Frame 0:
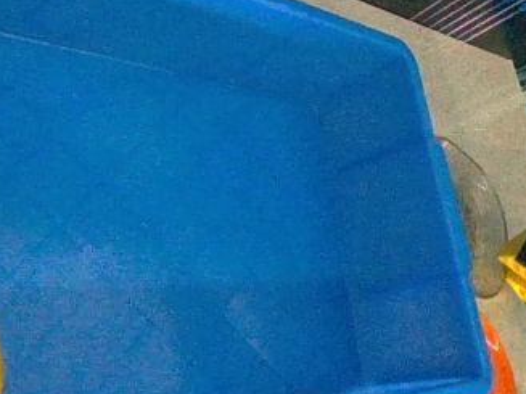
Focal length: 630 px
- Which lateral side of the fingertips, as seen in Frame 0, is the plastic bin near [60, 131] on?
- left
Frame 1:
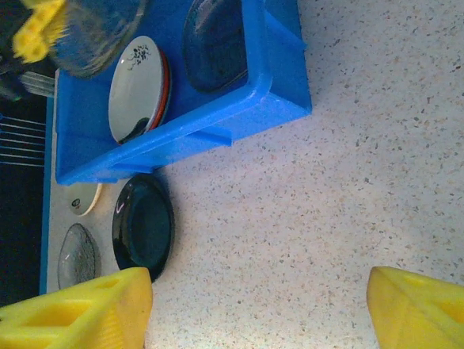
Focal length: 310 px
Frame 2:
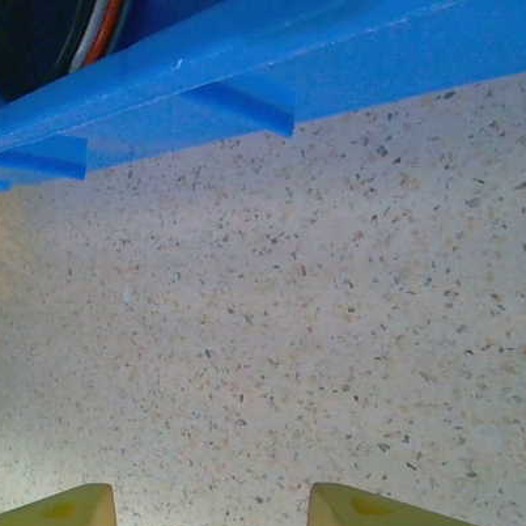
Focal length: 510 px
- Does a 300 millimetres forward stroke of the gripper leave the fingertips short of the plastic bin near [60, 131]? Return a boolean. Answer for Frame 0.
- false
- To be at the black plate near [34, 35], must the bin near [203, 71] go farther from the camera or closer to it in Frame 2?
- farther
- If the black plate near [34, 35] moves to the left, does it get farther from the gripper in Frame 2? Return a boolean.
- true
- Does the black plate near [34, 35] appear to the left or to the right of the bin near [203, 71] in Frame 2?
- left
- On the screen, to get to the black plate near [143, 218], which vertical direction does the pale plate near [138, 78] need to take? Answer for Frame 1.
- down
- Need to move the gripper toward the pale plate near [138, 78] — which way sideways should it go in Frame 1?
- left
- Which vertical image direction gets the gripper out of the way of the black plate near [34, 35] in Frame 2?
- down
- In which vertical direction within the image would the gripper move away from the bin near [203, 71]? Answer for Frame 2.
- down
